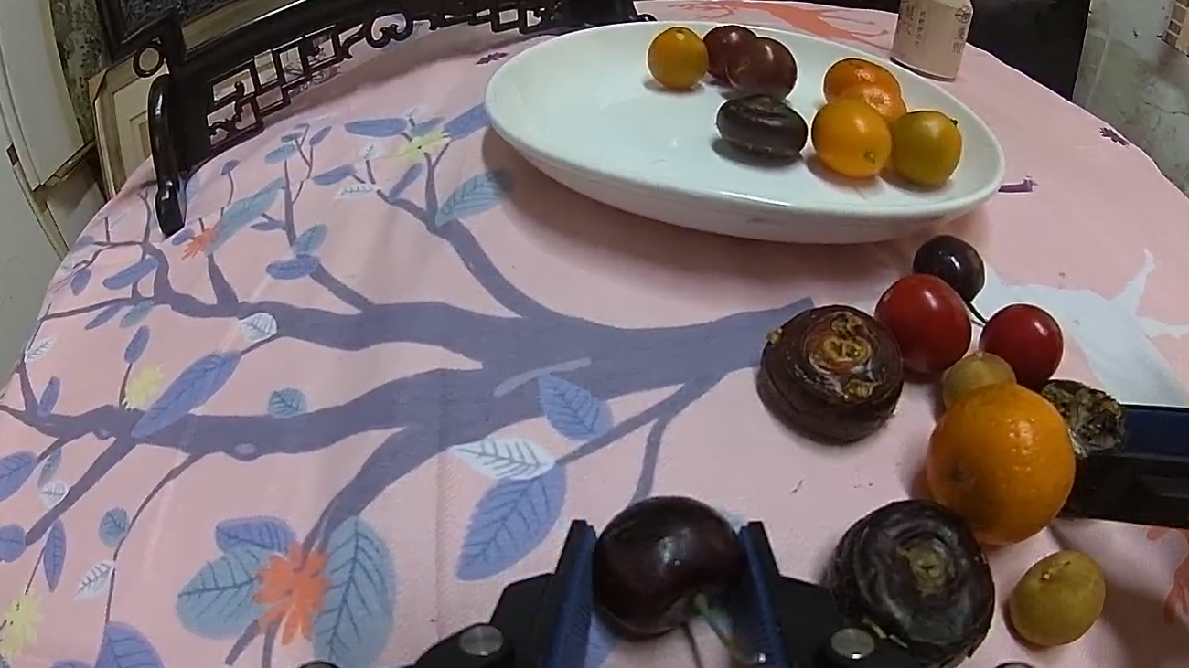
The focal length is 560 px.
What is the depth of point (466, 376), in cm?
16.1
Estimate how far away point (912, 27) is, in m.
0.38
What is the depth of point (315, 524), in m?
0.13
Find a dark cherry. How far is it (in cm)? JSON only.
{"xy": [669, 581], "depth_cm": 10.3}
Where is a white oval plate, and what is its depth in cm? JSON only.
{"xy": [572, 116], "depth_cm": 26.1}
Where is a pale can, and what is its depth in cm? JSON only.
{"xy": [928, 27], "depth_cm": 36.4}
